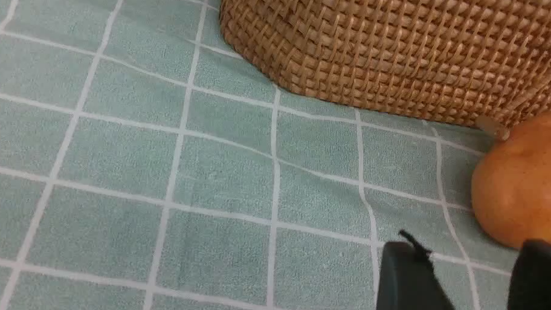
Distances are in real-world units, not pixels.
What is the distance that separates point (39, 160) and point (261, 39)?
133 millimetres

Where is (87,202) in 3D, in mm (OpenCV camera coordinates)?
(-76, 19, 220)

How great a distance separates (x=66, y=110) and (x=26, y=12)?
0.237 ft

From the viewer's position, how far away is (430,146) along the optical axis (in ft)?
1.04

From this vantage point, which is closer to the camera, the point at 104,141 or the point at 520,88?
the point at 104,141

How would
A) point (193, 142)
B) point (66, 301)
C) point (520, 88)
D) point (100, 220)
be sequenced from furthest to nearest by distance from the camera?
point (520, 88) > point (193, 142) > point (100, 220) > point (66, 301)

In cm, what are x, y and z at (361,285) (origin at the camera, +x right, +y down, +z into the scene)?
(3.7, 5.6, 23.8)

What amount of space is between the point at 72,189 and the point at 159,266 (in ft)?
0.16

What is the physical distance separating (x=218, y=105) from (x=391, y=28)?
3.81 inches

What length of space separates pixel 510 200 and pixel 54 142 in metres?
0.21

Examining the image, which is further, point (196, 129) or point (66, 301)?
point (196, 129)

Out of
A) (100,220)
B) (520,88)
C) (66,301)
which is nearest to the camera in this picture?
(66,301)

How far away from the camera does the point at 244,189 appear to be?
0.25 meters

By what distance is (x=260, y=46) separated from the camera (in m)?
0.30

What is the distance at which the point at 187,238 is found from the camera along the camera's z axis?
8.82 inches

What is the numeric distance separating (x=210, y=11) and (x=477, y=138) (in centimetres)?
18.1

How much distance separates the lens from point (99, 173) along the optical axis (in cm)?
23.1

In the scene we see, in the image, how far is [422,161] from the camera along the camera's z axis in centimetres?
30.7

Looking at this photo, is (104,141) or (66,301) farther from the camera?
(104,141)

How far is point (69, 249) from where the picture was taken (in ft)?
0.67

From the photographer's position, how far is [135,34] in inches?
11.74

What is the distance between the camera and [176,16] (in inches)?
12.65

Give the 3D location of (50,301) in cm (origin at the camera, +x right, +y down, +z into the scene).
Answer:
(-7.8, 5.1, 18.9)
